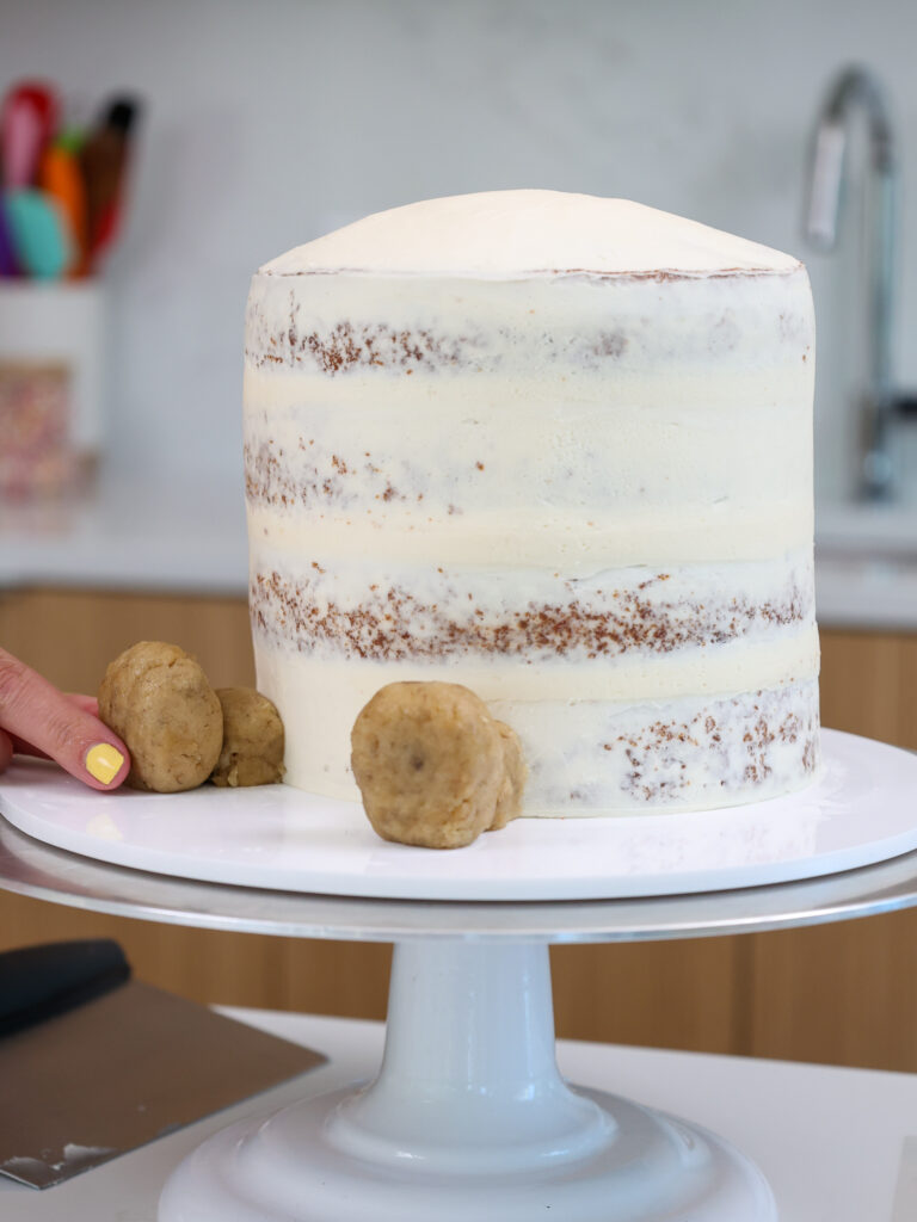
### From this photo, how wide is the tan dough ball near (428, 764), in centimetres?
Somewhere near 4.3 centimetres.

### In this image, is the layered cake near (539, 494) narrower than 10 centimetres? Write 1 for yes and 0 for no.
0

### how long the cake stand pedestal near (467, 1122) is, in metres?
I'd say 0.181 metres.

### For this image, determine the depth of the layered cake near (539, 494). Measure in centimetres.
It's 81.4 centimetres away.

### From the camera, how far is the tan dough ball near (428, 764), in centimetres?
About 78.0 centimetres.

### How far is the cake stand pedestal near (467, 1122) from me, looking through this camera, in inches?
About 33.9 inches.

